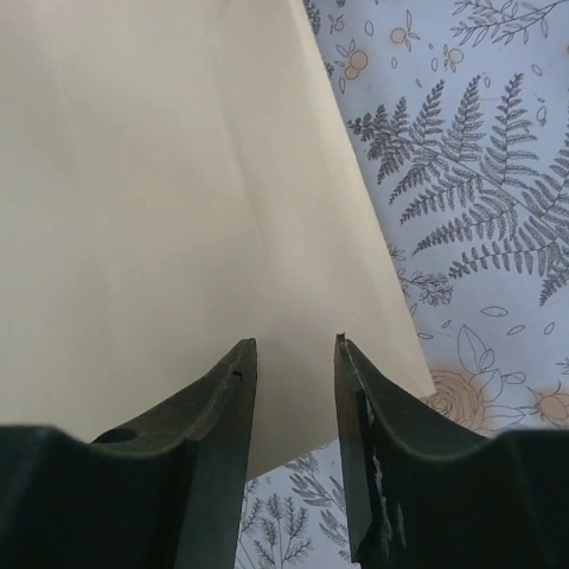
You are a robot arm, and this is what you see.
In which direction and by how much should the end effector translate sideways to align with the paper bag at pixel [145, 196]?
Left 7.3 cm

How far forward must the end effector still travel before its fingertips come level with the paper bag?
Approx. 9.6 cm

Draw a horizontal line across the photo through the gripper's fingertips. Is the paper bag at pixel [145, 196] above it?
Yes

